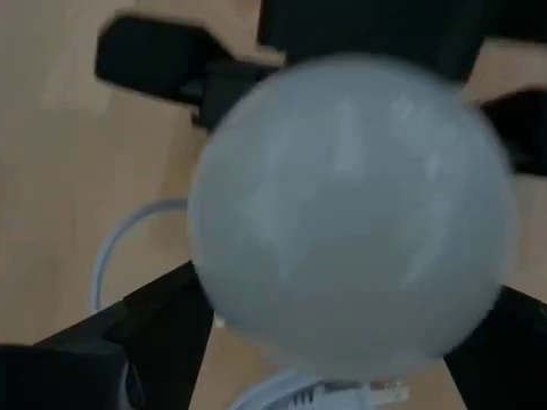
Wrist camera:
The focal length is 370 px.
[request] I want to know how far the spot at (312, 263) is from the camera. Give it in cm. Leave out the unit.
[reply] 6.4
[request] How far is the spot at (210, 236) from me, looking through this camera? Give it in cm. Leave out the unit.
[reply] 7.0
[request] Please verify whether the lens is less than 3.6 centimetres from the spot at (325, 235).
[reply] No.
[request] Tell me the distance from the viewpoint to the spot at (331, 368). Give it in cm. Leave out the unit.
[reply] 6.9
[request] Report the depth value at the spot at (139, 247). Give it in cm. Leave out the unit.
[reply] 20.2
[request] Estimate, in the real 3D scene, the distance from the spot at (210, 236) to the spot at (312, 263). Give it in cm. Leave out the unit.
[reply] 2.0
